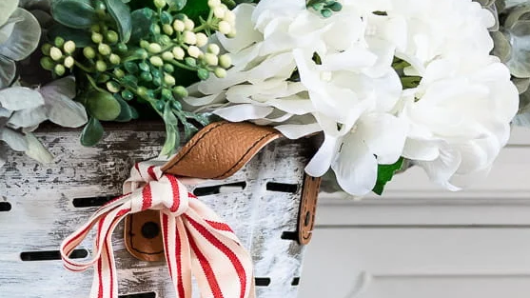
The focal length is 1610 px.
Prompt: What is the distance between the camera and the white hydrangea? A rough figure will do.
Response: Depth: 898 mm.

